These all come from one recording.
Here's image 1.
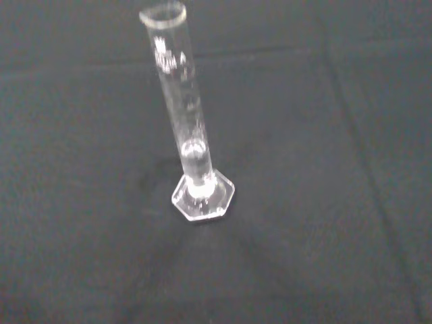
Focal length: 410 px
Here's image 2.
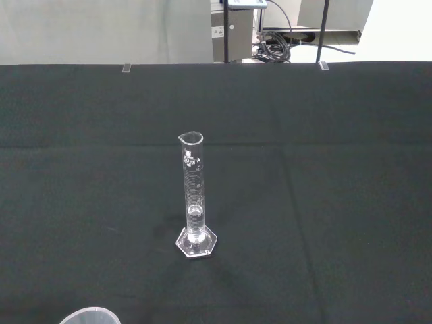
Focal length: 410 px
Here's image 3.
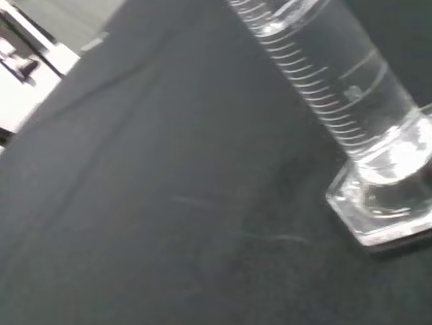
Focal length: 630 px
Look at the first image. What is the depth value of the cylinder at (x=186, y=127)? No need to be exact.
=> 323 millimeters
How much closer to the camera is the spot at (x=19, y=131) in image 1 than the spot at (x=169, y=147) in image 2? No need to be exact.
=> 299 millimeters
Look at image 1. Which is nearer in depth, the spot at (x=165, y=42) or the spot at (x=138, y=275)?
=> the spot at (x=165, y=42)
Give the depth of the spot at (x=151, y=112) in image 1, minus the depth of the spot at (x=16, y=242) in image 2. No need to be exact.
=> -125 millimeters
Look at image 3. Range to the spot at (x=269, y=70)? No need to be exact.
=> 356 millimeters
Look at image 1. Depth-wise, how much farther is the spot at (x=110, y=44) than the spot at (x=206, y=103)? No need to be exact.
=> 103 millimeters
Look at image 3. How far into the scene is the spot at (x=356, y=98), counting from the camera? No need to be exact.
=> 181 millimeters
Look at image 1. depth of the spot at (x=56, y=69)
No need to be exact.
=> 571 millimeters
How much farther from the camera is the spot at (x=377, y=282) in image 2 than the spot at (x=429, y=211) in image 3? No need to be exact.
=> 386 millimeters
